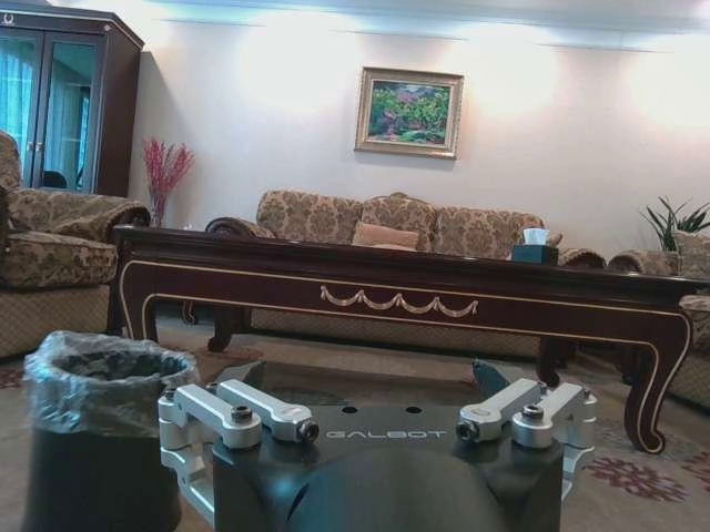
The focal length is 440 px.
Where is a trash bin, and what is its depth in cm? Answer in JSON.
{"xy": [94, 387], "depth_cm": 59.1}
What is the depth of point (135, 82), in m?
3.46
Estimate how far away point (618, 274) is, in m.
1.20
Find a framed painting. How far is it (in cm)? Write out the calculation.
Pixel: (411, 108)
Opposite edges: (360, 108), (459, 117)
Apparent size = √((459 − 360)² + (117 − 108)²) = 99 px
Real size ≈ 77.8 cm
Depth = focal length × real size ÷ apparent size = 440 × 77.8 ÷ 99 = 345.8 cm
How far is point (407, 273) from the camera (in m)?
1.26
